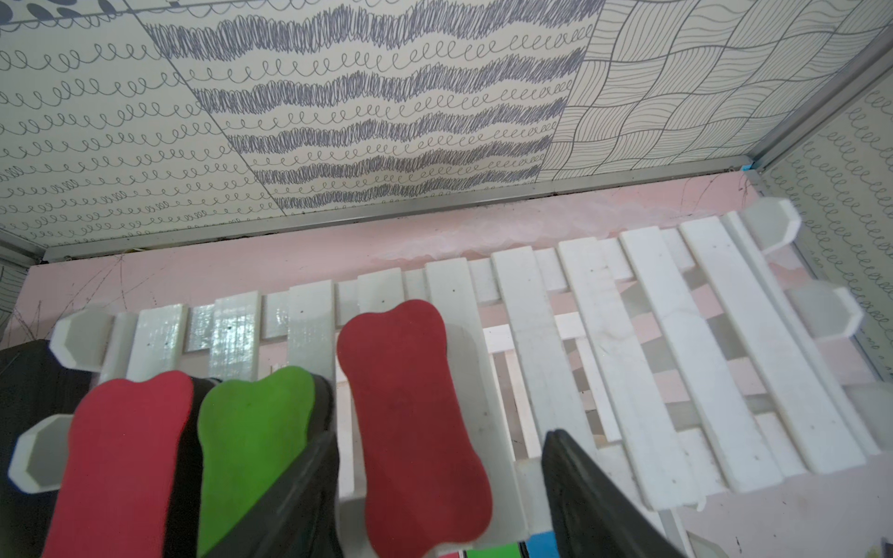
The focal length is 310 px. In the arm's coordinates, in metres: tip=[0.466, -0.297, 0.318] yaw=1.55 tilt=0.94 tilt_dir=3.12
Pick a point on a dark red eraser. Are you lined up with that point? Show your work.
Dark red eraser: at (416, 421)
Where the gripper would land if lowered straight down: (441, 449)
Offset right in the image ≈ -0.008 m
Offset up in the image ≈ 0.007 m
Image right, in the arm's axes = (cos(yaw), sin(yaw)) = (cos(1.55), sin(1.55)) = (0.021, 1.000)
Image up, in the arm's axes = (-sin(yaw), cos(yaw)) = (-1.000, 0.021)
Move = offset right × image right + offset up × image up = -0.008 × (0.021, 1.000) + 0.007 × (-1.000, 0.021) = (-0.007, -0.008) m
Goal = tip + move = (0.466, -0.297) + (-0.007, -0.008) = (0.459, -0.305) m
Length of the move = √((-0.007)² + (-0.008)²) = 0.011 m
Lined up (within 0.02 m)? 0.011 < 0.02, so yes
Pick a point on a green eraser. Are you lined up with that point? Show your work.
Green eraser: at (250, 450)
Where the gripper would land if lowered straight down: (441, 449)
Offset right in the image ≈ -0.058 m
Offset up in the image ≈ 0.000 m
Image right, in the arm's axes = (cos(yaw), sin(yaw)) = (cos(1.55), sin(1.55)) = (0.021, 1.000)
Image up, in the arm's axes = (-sin(yaw), cos(yaw)) = (-1.000, 0.021)
Move = offset right × image right + offset up × image up = -0.058 × (0.021, 1.000) + 0.000 × (-1.000, 0.021) = (-0.001, -0.058) m
Goal = tip + move = (0.466, -0.297) + (-0.001, -0.058) = (0.465, -0.355) m
Length of the move = √((-0.001)² + (-0.058)²) = 0.058 m
Lined up (within 0.02 m)? 0.058 ≥ 0.02, so no
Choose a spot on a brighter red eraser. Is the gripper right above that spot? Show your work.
Brighter red eraser: at (116, 469)
Where the gripper would land if lowered straight down: (441, 449)
Offset right in the image ≈ -0.098 m
Offset up in the image ≈ -0.005 m
Image right, in the arm's axes = (cos(yaw), sin(yaw)) = (cos(1.55), sin(1.55)) = (0.021, 1.000)
Image up, in the arm's axes = (-sin(yaw), cos(yaw)) = (-1.000, 0.021)
Move = offset right × image right + offset up × image up = -0.098 × (0.021, 1.000) + (-0.005) × (-1.000, 0.021) = (0.003, -0.098) m
Goal = tip + move = (0.466, -0.297) + (0.003, -0.098) = (0.469, -0.395) m
Length of the move = √(0.003² + (-0.098)²) = 0.098 m
Lined up (within 0.02 m)? 0.098 ≥ 0.02, so no
